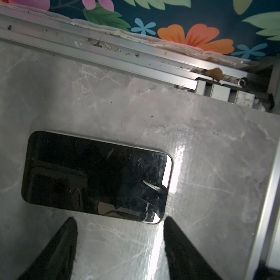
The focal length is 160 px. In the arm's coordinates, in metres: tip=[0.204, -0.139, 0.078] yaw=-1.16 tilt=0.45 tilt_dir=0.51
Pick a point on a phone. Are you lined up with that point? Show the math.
Phone: at (95, 177)
Going straight down, the gripper lands at: (119, 187)
Gap right in the picture ≈ -0.024 m
Gap up in the picture ≈ 0.009 m
Picture right, in the arm's axes = (cos(yaw), sin(yaw)) = (cos(-1.16), sin(-1.16)) = (0.399, -0.917)
Picture up, in the arm's axes = (-sin(yaw), cos(yaw)) = (0.917, 0.399)
Move = gap right × picture right + gap up × picture up = -0.024 × (0.399, -0.917) + 0.009 × (0.917, 0.399) = (-0.001, 0.026) m
Target = tip + move = (0.204, -0.139) + (-0.001, 0.026) = (0.203, -0.113) m
Distance to move = √((-0.001)² + 0.026²) = 0.026 m
Lined up (within 0.02 m)? 0.026 ≥ 0.02, so no
